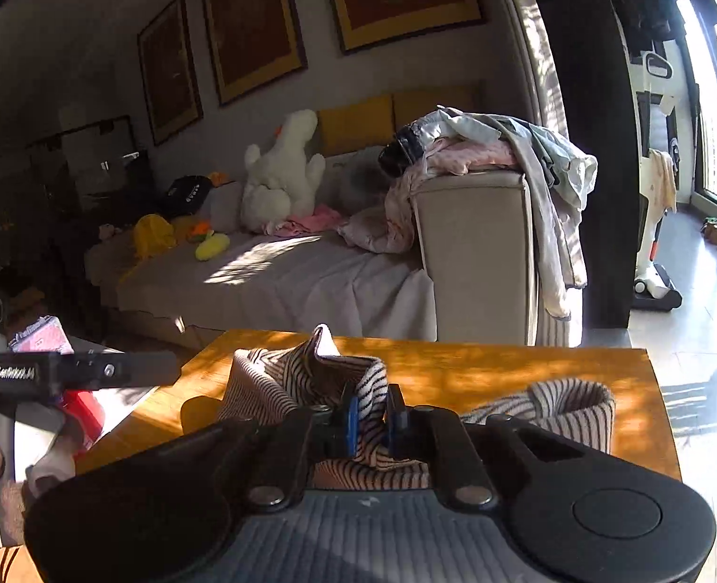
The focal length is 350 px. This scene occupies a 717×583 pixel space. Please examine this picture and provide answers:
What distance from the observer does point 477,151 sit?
0.686m

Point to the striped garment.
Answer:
(290, 385)

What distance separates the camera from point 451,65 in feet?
4.068

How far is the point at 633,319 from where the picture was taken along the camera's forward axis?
1.117 metres

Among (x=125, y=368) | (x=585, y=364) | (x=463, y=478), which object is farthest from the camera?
(x=585, y=364)

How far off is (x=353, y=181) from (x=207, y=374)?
3.509 ft

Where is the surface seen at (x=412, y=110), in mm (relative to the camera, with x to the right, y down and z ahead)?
(225, -775, 1350)

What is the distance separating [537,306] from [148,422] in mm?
846

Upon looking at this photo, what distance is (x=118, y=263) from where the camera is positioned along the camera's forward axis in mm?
1861

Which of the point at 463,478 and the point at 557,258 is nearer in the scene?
the point at 463,478

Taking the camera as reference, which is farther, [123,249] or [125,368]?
[123,249]

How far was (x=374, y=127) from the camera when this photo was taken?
142.9 cm

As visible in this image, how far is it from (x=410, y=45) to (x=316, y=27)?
0.523 meters

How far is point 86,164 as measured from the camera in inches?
86.12

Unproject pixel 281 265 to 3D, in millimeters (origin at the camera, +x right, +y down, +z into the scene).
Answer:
(-242, -85, 1094)

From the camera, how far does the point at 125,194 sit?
225.4cm

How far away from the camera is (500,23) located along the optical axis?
1.045 meters

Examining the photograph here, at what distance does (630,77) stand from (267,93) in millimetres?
1751
